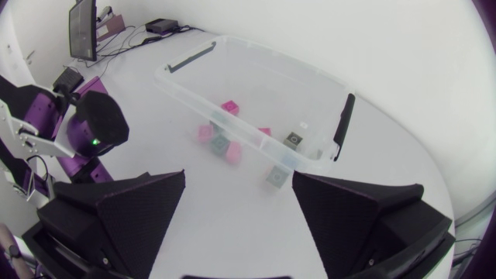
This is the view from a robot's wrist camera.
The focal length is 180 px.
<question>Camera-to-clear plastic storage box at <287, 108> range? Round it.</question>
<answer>The clear plastic storage box at <287, 108> sits about 44 centimeters away.</answer>
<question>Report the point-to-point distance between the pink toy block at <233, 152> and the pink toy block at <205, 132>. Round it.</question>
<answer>They're about 9 centimeters apart.</answer>
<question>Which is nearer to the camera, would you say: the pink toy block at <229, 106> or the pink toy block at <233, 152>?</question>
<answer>The pink toy block at <233, 152> is closest.</answer>
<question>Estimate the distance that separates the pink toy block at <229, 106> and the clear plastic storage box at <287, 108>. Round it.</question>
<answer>roughly 15 centimeters</answer>
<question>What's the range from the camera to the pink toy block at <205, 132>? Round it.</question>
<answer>38 centimeters from the camera.</answer>
